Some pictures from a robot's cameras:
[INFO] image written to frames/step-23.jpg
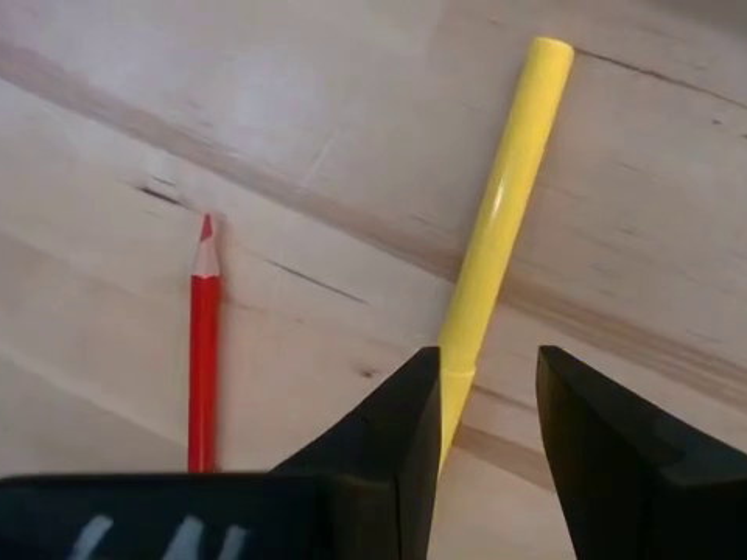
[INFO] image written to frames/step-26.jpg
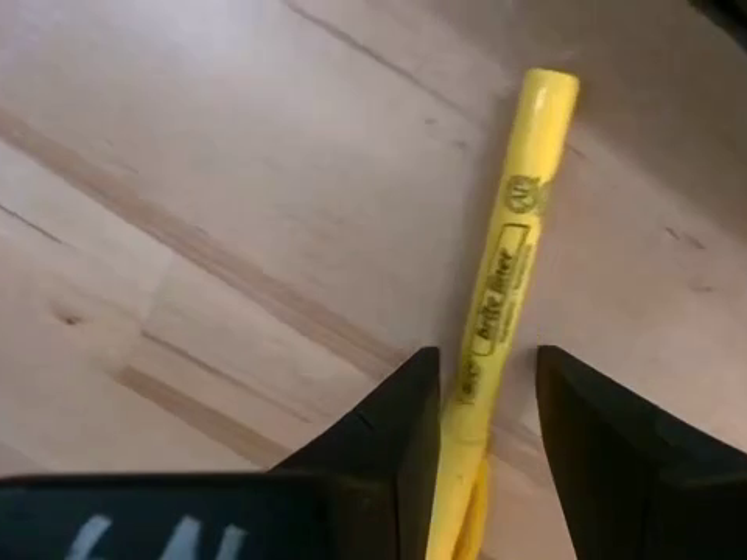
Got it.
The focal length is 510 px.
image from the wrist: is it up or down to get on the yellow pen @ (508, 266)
up
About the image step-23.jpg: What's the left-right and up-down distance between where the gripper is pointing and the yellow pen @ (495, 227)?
0.1 cm right, then 2.6 cm up
